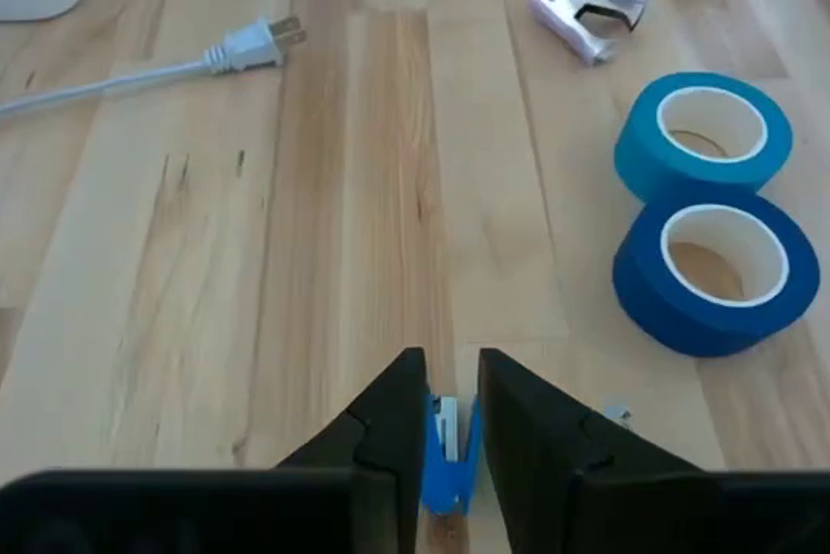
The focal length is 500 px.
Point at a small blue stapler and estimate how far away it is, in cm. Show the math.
Location: (446, 460)
Opposite edges: (447, 514), (454, 397)
Size in the image = √((454 - 447)² + (514 - 397)²) = 117 px
Actual size ≈ 3.7 cm
Depth = focal length × actual size / size in the image = 500 × 3.7 / 117 = 15.8 cm
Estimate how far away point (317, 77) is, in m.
0.26
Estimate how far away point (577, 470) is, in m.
0.06
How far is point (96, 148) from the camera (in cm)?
24.4
